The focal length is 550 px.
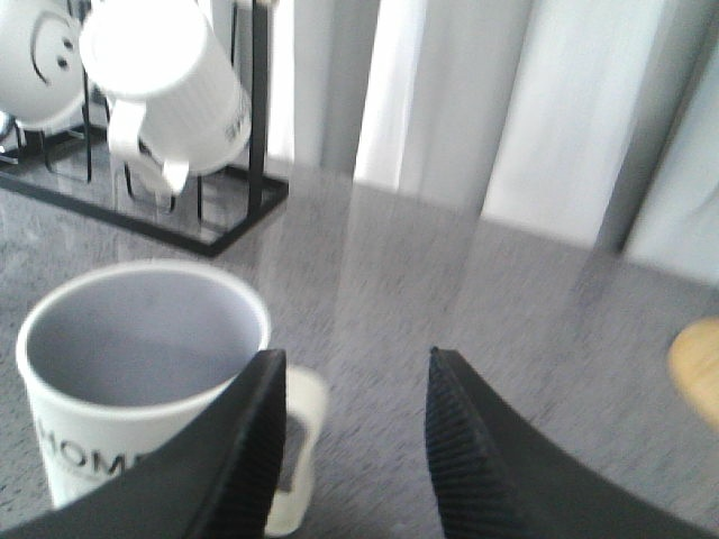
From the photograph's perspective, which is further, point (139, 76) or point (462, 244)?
point (462, 244)

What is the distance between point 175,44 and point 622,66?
1.096ft

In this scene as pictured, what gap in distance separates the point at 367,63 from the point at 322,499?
0.416 metres

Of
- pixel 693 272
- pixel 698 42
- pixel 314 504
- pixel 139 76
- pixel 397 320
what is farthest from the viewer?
pixel 693 272

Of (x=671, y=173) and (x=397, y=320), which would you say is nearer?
(x=397, y=320)

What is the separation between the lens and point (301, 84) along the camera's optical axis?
0.554m

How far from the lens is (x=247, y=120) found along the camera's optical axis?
1.347ft

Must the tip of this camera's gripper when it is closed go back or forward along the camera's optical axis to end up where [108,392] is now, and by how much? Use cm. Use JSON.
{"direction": "forward", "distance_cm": 11.5}

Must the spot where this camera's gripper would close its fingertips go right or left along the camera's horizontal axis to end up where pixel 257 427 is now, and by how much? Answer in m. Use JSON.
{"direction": "left", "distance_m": 0.018}

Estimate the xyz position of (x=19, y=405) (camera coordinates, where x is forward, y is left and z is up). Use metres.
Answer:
(0.280, 0.169, -0.075)

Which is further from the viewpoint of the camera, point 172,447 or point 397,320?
point 397,320

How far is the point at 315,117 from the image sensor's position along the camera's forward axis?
1.910ft

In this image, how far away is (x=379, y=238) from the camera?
47.8cm

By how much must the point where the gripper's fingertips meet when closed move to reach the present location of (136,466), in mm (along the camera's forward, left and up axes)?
(-41, 33, 4)

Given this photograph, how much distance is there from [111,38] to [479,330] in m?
0.299

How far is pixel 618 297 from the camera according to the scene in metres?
0.449

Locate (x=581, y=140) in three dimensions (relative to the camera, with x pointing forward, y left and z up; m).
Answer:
(0.478, -0.193, 0.099)

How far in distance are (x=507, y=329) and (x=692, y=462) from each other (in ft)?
0.429

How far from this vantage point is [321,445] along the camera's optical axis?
28.4 cm

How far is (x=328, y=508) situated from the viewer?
0.837 ft

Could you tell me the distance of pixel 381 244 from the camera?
470mm

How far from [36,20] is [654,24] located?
441mm

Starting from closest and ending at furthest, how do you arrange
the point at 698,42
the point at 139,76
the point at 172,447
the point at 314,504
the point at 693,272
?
the point at 172,447
the point at 314,504
the point at 139,76
the point at 698,42
the point at 693,272

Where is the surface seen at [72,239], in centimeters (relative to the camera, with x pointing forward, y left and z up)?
(40.5, 20.5, 1.2)

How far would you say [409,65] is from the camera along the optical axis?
50.0cm

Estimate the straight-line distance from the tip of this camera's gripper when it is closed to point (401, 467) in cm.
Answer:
18.0
